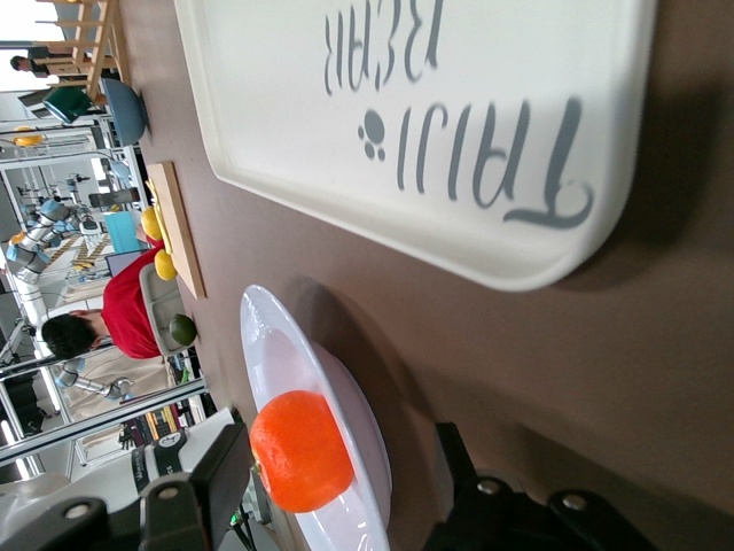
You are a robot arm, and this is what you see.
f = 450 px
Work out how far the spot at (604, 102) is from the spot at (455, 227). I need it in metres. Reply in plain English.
About 0.061 m, straight-line.
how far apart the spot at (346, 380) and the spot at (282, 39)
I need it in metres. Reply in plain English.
roughly 0.182 m
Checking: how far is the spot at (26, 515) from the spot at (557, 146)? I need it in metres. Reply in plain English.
Close to 0.844 m.
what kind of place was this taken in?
a robotics lab
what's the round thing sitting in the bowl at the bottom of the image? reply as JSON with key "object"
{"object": "orange"}
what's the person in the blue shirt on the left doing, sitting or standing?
shirt is red, and they look seated
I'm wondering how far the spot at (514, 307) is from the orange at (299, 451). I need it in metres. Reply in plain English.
Close to 0.165 m.
